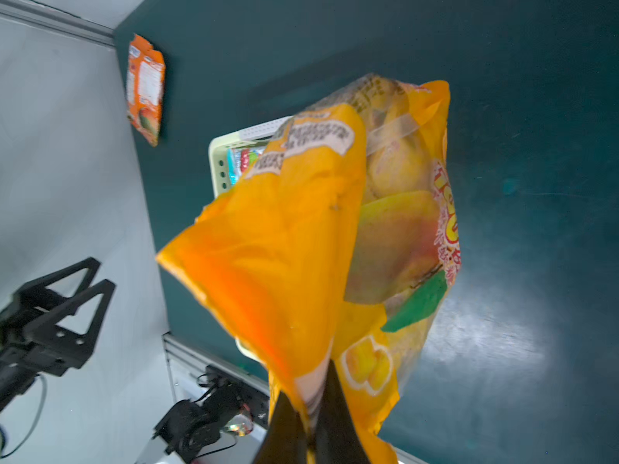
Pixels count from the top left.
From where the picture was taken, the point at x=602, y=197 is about 8.6 in away.
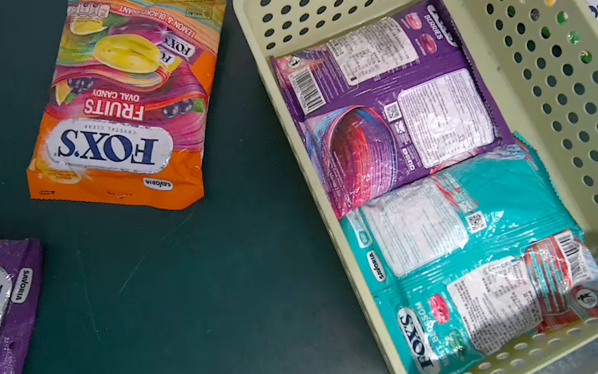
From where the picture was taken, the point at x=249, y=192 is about 11.8 in away.
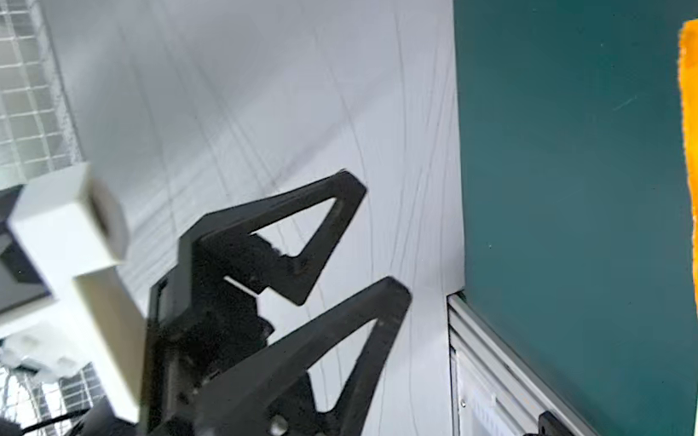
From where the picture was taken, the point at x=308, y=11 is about 22.5 in away.
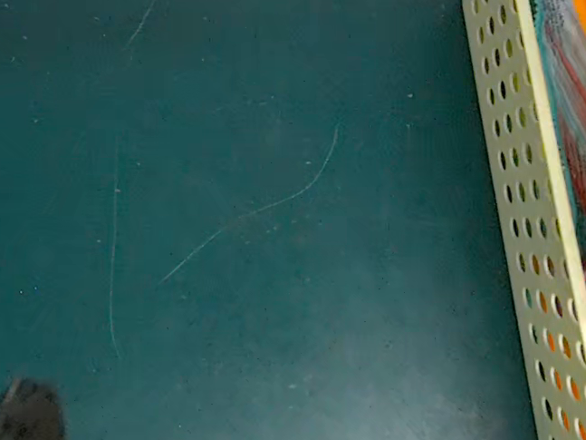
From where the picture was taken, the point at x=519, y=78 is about 9.7 in away.
